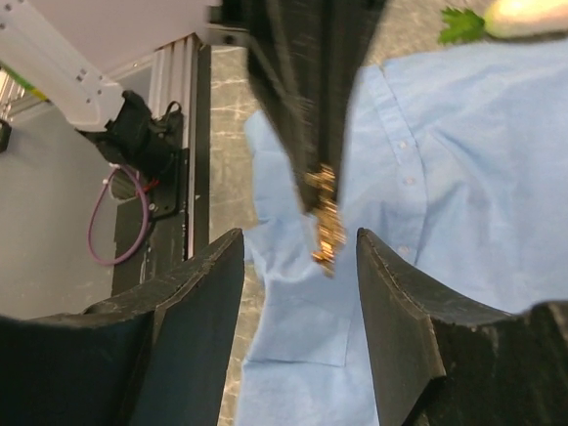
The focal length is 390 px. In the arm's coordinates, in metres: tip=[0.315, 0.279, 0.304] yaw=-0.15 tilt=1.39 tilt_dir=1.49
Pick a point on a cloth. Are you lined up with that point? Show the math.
Cloth: at (473, 169)
Where the gripper would land if lowered straight down: (401, 337)
Gap right in the image ≈ 0.098 m
Gap up in the image ≈ 0.172 m
Image right, in the arm's axes = (cos(yaw), sin(yaw)) = (cos(-0.15), sin(-0.15)) = (0.989, -0.149)
Image up, in the arm's axes = (-sin(yaw), cos(yaw)) = (0.149, 0.989)
Move = gap right × image right + gap up × image up = 0.098 × (0.989, -0.149) + 0.172 × (0.149, 0.989) = (0.123, 0.156) m
Goal = tip + move = (0.315, 0.279) + (0.123, 0.156) = (0.438, 0.435) m
Length of the move = √(0.123² + 0.156²) = 0.199 m
Lined up (within 0.02 m)? 0.199 ≥ 0.02, so no
